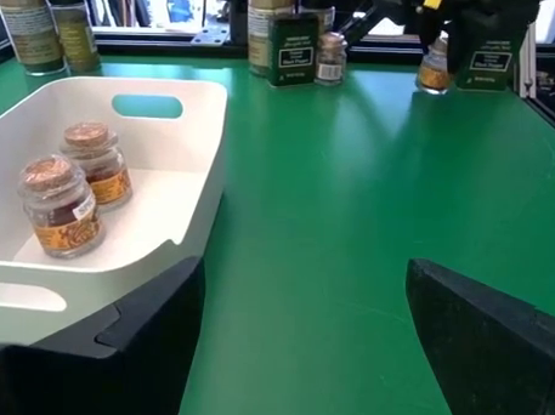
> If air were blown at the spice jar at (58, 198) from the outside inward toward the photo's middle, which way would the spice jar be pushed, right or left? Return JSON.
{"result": "right"}
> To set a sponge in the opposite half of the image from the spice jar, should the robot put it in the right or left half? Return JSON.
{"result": "right"}
